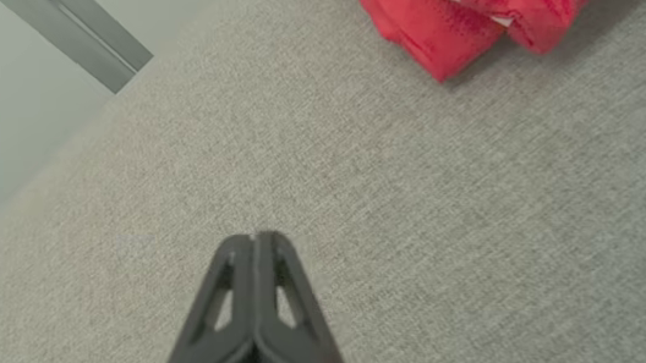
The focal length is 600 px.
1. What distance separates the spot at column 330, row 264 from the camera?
roughly 8.1 inches
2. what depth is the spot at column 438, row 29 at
roughly 8.5 inches
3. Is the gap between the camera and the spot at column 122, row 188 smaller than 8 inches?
no
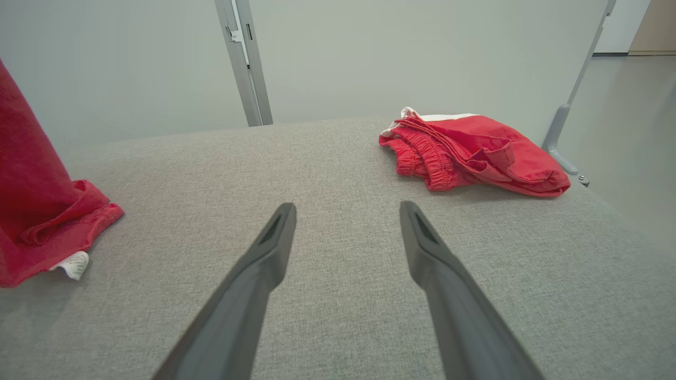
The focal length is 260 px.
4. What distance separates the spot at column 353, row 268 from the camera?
roughly 8.2 inches
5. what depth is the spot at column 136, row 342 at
roughly 6.8 inches
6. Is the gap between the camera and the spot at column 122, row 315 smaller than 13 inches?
yes
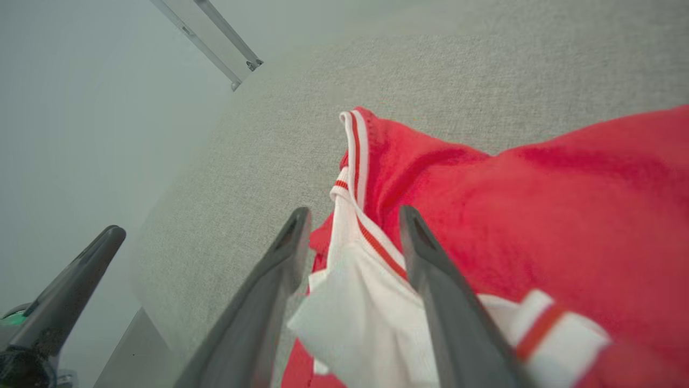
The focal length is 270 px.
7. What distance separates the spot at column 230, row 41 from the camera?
roughly 35.6 inches
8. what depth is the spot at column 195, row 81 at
roughly 32.8 inches
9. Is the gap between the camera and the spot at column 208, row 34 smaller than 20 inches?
no
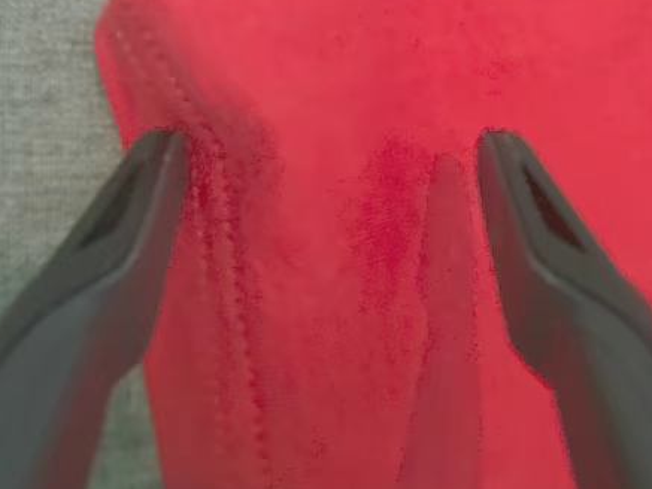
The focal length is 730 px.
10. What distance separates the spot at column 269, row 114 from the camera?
roughly 4.3 inches
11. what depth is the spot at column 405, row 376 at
roughly 4.6 inches
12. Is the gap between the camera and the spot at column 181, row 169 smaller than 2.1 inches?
no
